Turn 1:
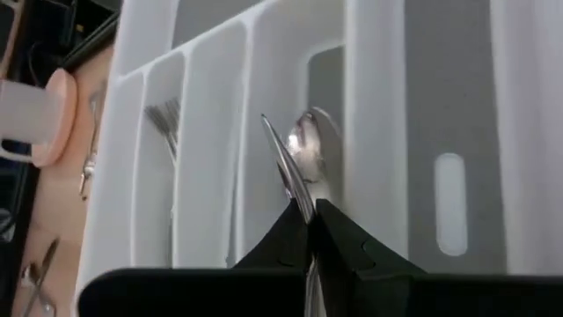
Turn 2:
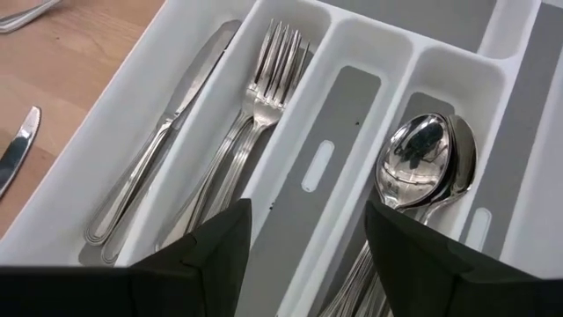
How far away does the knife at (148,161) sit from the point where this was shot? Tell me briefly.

21.9 cm.

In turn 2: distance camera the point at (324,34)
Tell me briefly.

20.5 cm, roughly.

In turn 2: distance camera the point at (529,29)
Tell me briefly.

Estimated at 18.8 cm.

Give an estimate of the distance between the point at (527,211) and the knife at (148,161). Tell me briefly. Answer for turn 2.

That's roughly 27.2 cm.

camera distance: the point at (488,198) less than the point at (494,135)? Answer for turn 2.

no

